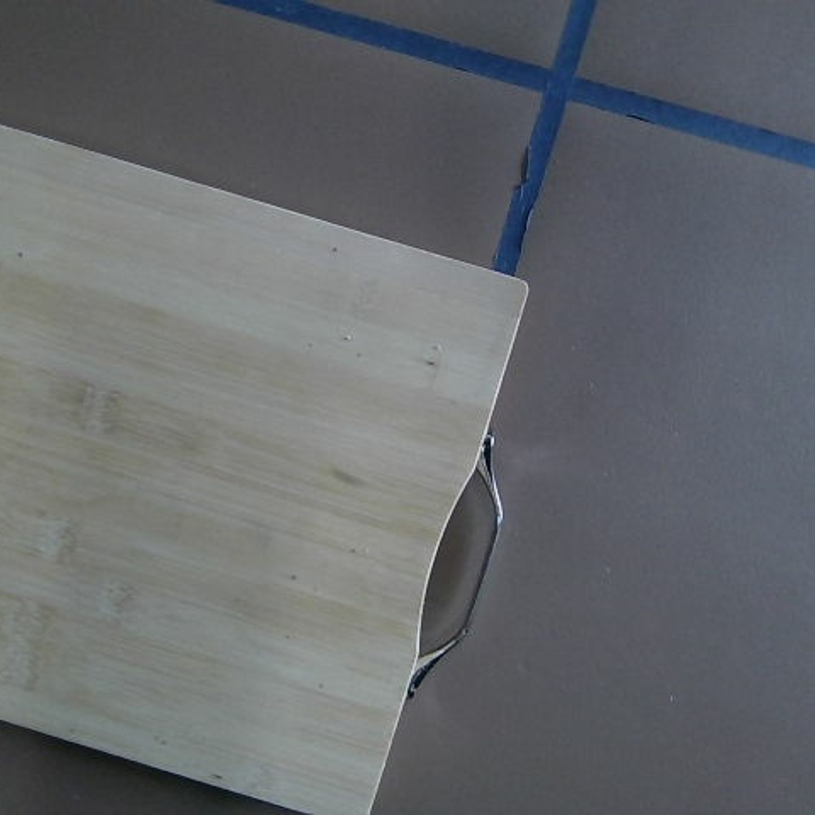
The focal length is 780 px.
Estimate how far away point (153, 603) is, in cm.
33.3
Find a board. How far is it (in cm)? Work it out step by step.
Position in the image: (155, 423)
Edge pixels: (16, 722), (178, 179)
Apparent span = √((178 − 16)² + (722 − 179)²) = 567 px
True span ≈ 24.2 cm
Depth = focal length × true span ÷ apparent span = 780 × 24.2 ÷ 567 = 33.3 cm
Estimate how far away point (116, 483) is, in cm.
33.2
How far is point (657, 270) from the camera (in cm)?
33.6
